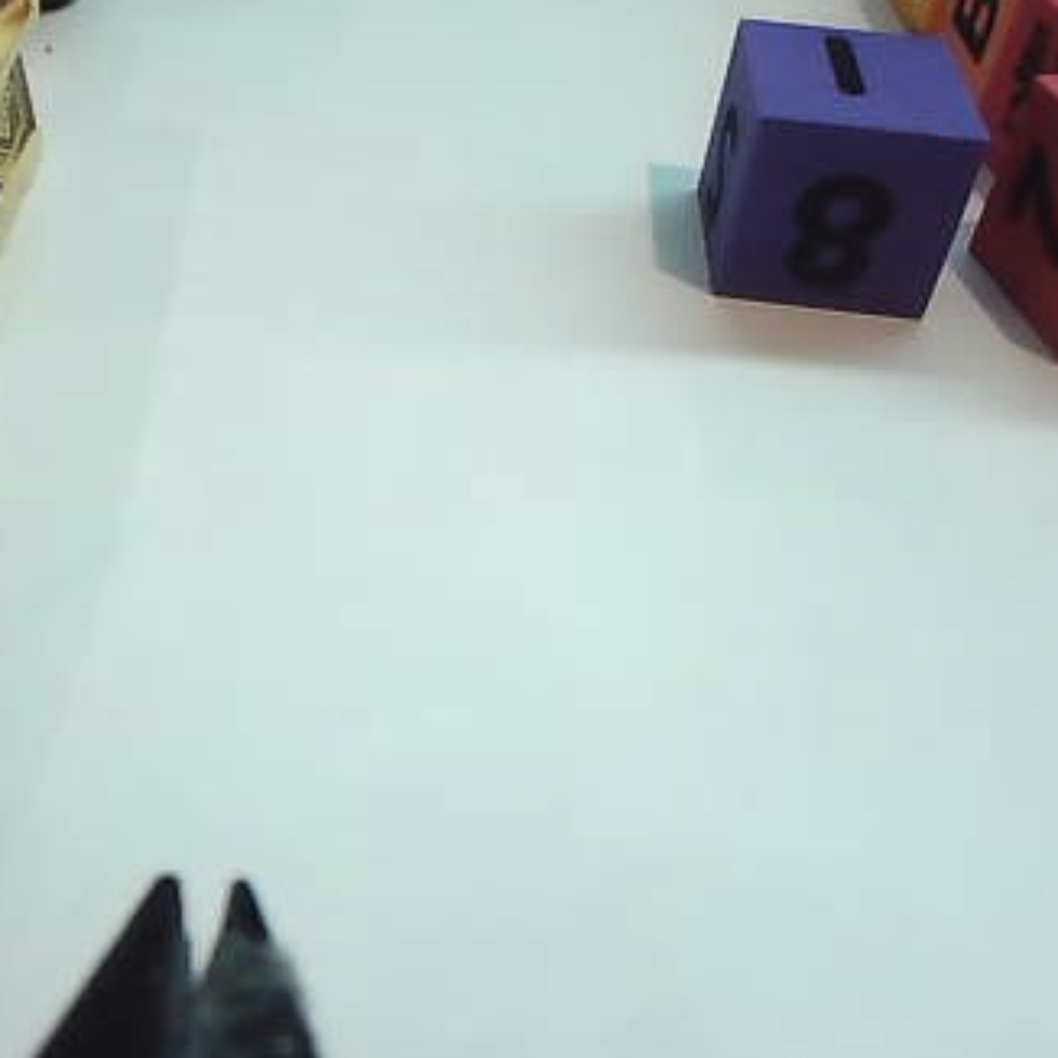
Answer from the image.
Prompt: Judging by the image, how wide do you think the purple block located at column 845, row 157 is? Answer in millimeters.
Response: To grasp the purple block located at column 845, row 157, the gripper must open about 60 mm.

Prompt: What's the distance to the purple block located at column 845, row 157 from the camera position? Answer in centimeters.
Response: The camera sees the purple block located at column 845, row 157 at a depth of 33.1 cm.

